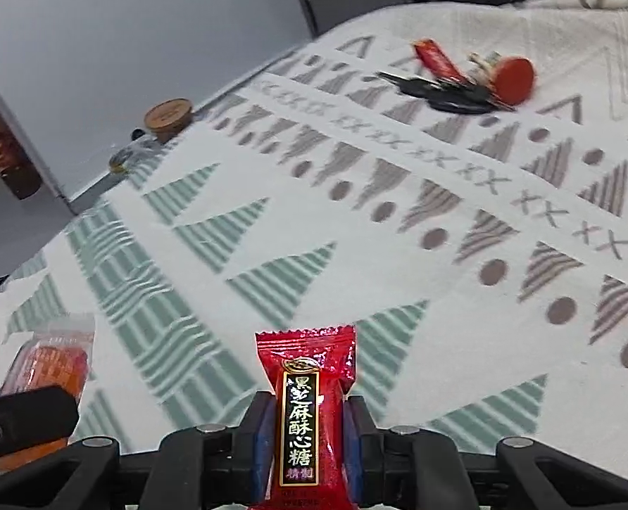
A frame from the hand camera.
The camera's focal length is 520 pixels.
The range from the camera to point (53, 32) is 45.6 in.
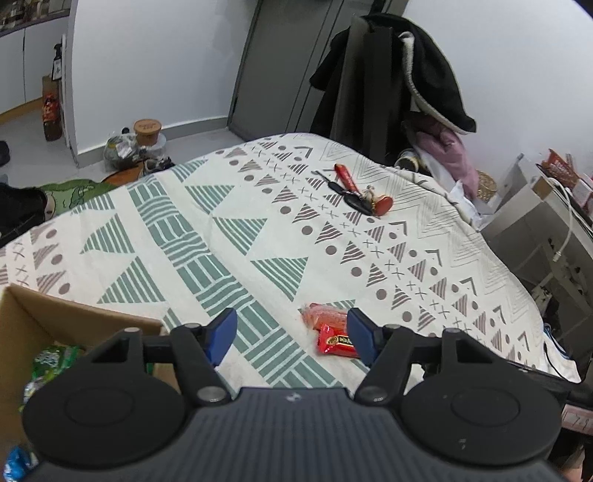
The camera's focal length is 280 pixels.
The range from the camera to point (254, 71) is 50.8 in.
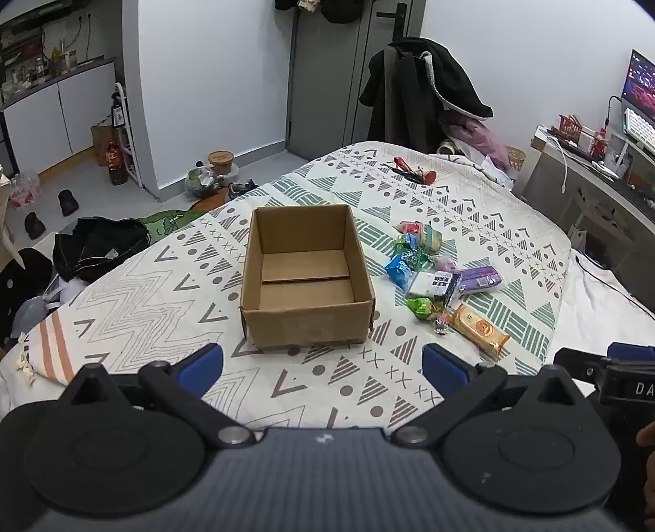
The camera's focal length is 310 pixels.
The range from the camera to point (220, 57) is 47.2 in.
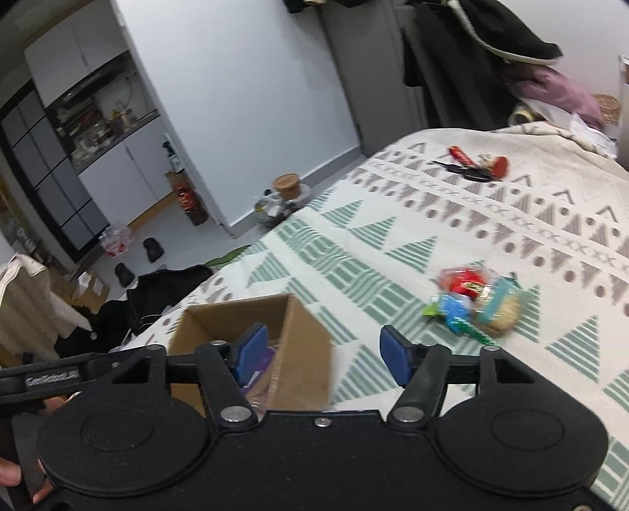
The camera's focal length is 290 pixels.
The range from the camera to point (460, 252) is 14.1 in.
